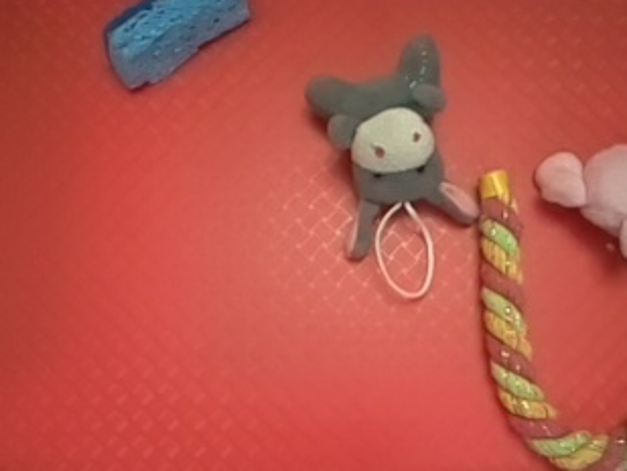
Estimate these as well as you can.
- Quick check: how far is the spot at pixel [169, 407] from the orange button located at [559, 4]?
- orange button not visible
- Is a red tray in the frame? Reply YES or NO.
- YES
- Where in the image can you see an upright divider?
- upright divider not found
